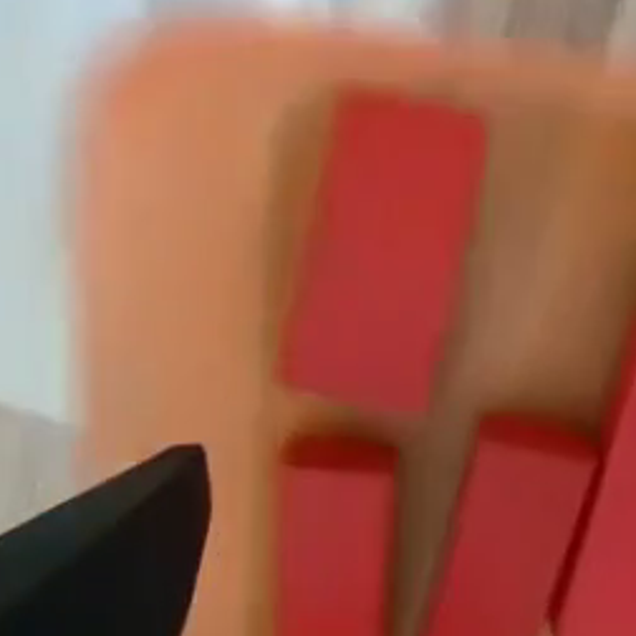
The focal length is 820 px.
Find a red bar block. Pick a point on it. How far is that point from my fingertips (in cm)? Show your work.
Where the fingertips would meet: at (482, 482), depth ~ 11.0 cm
Red bar block: at (531, 473), depth ~ 16.4 cm
Ahead = object depth - fingertip depth = 16.4 - 11.0 = 5.4 cm
Right of the fingertips ~ 1.5 cm
Down from the fingertips ~ 0.8 cm
Straight-line distance = sqrt(ahead**2 + right**2 + down**2) = sqrt(5.4**2 + 1.5**2 + 0.8**2) = 5.7 cm
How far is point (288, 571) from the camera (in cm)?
17.5
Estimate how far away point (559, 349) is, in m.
0.17
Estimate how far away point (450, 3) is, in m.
0.15
